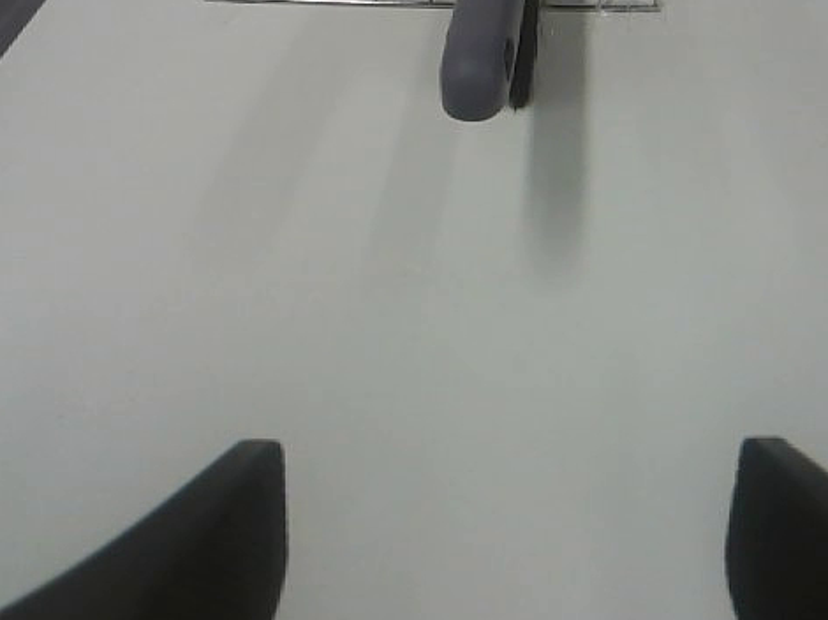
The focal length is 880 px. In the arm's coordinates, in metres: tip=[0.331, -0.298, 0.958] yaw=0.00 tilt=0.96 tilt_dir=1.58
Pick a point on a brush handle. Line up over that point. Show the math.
Brush handle: at (490, 14)
Going straight down, the gripper lands: below the image
Offset right in the image ≈ -0.002 m
Offset up in the image ≈ 0.248 m
Image right, in the arm's axes = (cos(yaw), sin(yaw)) = (cos(0.00), sin(0.00)) = (1.000, 0.000)
Image up, in the arm's axes = (-sin(yaw), cos(yaw)) = (0.000, 1.000)
Move = offset right * image right + offset up * image up = -0.002 * (1.000, 0.000) + 0.248 * (0.000, 1.000) = (-0.002, 0.248) m
Target = tip + move = (0.331, -0.298) + (-0.002, 0.248) = (0.329, -0.050) m
Distance to move = sqrt((-0.002)^2 + 0.248^2) = 0.248 m
Lined up before the move (within 0.02 m)? 0.248 >= 0.02, so no
